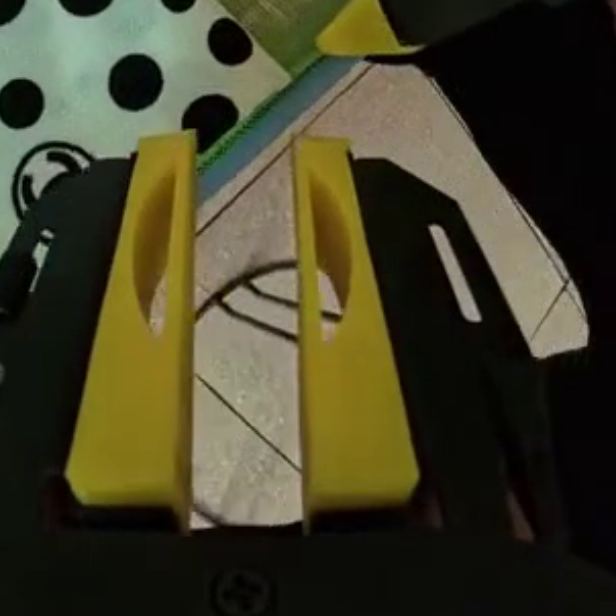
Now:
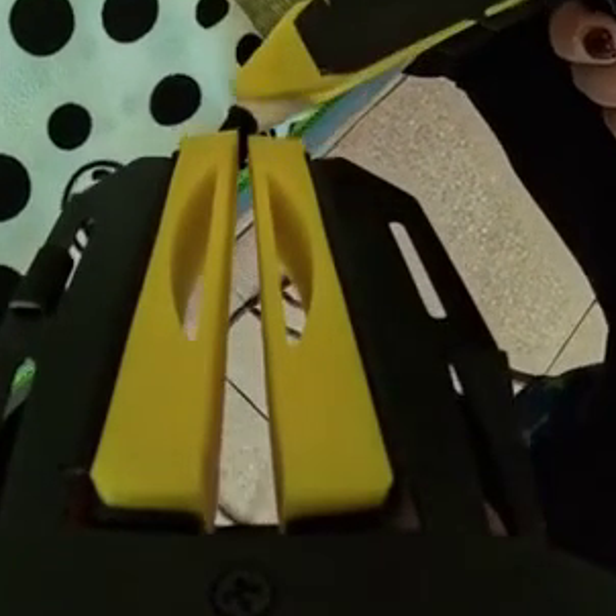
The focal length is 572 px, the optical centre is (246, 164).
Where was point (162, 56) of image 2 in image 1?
[121, 34]
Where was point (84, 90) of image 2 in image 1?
[37, 66]
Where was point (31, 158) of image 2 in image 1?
out of view
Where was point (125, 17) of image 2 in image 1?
out of view
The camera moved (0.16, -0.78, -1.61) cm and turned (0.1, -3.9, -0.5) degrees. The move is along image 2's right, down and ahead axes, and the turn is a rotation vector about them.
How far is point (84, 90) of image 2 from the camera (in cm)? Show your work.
Same point in image 1: (37, 66)
Lens distortion: too large to triangulate
Depth ≈ 22.0 cm
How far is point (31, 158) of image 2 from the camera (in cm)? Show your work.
Same point in image 1: out of view, so can't triangulate
Depth ≈ 21.2 cm
